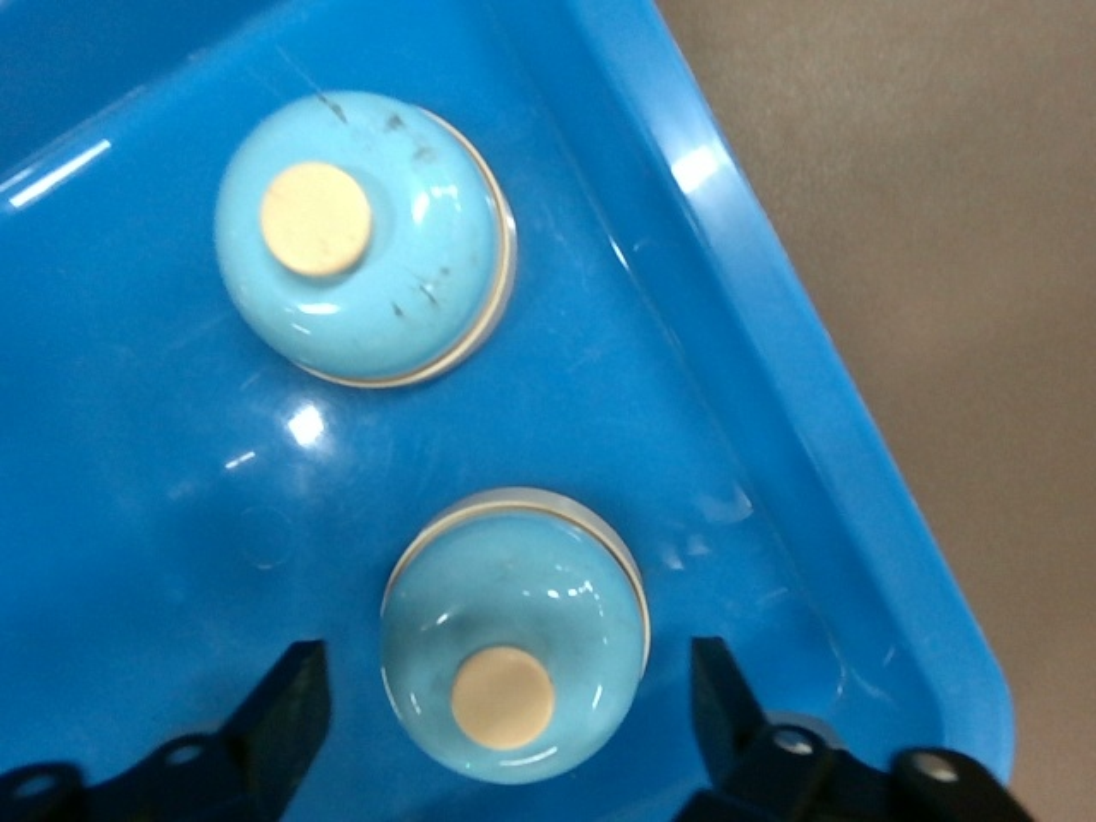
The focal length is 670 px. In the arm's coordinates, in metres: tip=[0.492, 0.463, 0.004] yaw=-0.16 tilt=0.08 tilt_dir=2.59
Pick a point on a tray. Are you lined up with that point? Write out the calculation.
Tray: pixel (211, 506)
Where the gripper would land: (507, 654)
Error right in the picture: about -0.078 m
Error up in the picture: about 0.035 m
Picture right, in the arm's axes = (cos(yaw), sin(yaw)) = (cos(-0.16), sin(-0.16)) = (0.987, -0.159)
Picture up, in the arm's axes = (-sin(yaw), cos(yaw)) = (0.159, 0.987)
Move = error right * picture right + error up * picture up = -0.078 * (0.987, -0.159) + 0.035 * (0.159, 0.987) = (-0.071, 0.047) m
Target = tip + move = (0.492, 0.463) + (-0.071, 0.047) = (0.421, 0.510) m
Distance to move = sqrt((-0.071)^2 + 0.047^2) = 0.085 m
Lined up (within 0.02 m)? 0.085 >= 0.02, so no
